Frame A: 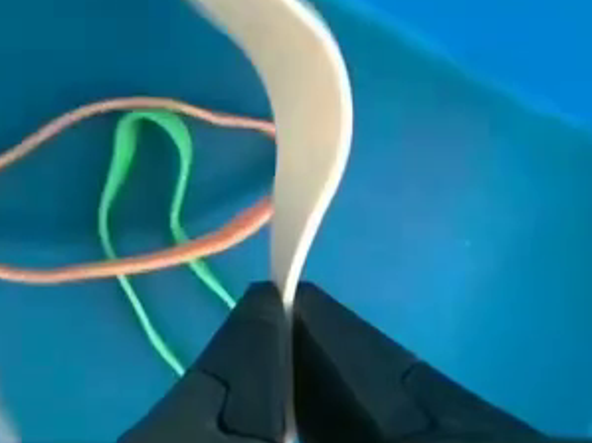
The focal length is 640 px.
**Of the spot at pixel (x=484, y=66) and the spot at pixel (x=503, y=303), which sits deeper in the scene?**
spot at pixel (x=503, y=303)

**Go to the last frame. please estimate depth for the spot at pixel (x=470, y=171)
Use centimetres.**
16.8

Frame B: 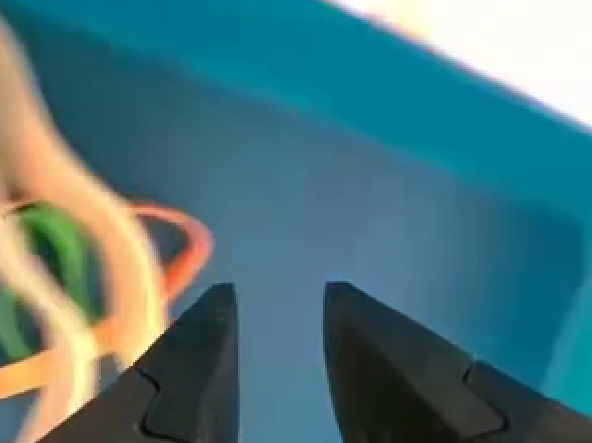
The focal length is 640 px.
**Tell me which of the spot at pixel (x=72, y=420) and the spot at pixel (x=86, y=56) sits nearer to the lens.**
spot at pixel (x=72, y=420)

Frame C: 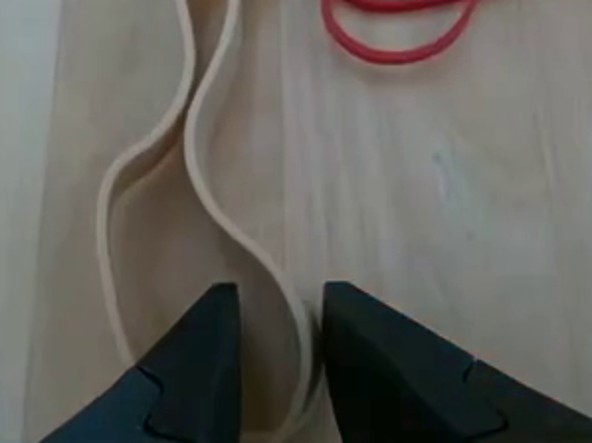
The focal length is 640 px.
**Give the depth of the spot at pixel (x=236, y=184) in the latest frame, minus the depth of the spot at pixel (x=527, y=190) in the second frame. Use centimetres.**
-6.7

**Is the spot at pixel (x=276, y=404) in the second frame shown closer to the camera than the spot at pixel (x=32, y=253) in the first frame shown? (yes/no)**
No

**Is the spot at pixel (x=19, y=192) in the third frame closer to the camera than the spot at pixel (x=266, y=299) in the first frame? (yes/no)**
No

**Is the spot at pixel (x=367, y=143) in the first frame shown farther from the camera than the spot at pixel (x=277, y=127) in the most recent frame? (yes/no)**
Yes

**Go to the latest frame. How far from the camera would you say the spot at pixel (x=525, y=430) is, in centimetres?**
6.3

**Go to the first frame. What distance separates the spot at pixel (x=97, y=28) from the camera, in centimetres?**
12.1

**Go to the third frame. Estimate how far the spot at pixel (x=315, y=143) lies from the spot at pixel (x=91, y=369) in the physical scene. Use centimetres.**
6.0

